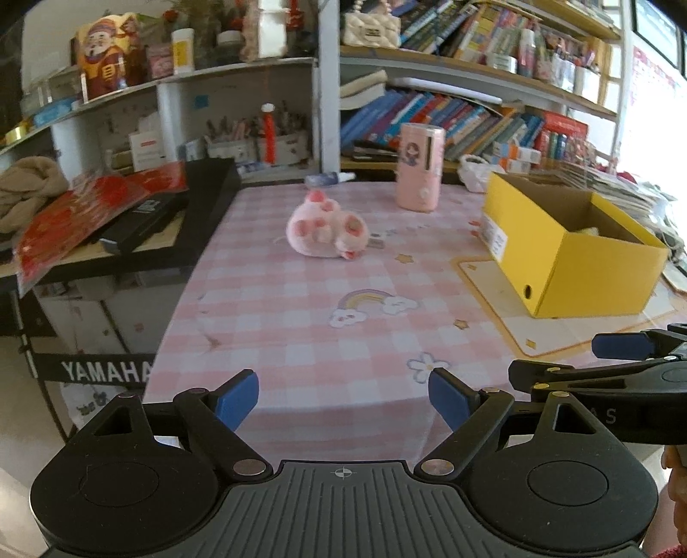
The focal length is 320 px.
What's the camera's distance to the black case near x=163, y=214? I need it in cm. ~48.3 cm
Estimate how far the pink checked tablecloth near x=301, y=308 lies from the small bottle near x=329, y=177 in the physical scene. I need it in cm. ~41.8 cm
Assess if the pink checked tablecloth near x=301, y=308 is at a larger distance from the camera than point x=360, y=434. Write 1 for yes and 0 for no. 1
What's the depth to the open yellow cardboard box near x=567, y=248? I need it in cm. ~27.8 cm
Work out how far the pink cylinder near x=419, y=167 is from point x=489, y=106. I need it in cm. ~43.8 cm
